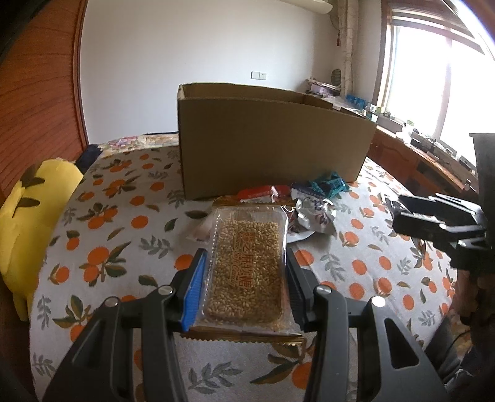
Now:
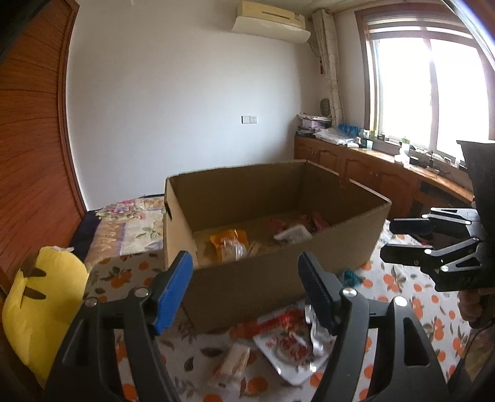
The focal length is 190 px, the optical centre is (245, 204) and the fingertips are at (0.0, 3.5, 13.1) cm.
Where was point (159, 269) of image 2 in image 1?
[160, 158]
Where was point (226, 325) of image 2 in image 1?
[214, 195]
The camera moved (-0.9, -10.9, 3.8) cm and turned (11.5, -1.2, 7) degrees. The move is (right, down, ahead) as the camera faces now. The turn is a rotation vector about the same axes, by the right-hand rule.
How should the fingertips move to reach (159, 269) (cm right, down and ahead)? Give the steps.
Same point in image 1: (160, 158)
Lens distortion: too large to triangulate
Depth ≈ 28.6 cm
Right of the camera ≈ -14.6 cm
Down from the camera ≈ 10.9 cm
From the fingertips = (right, down, depth) - fingertips = (-14.6, 10.9, 28.6) - (0.0, 3.5, 13.1) = (-14.6, 7.4, 15.5) cm
Between the fingers? no
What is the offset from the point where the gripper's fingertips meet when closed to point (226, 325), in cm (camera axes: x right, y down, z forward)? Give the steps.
Same point in image 1: (214, 195)
Lens distortion: too large to triangulate
Depth ≈ 19.5 cm
Right of the camera ≈ -2.3 cm
Down from the camera ≈ 14.6 cm
From the fingertips = (right, down, depth) - fingertips = (-2.3, 14.6, 19.5) - (0.0, 3.5, 13.1) = (-2.3, 11.1, 6.4) cm
Between the fingers? no
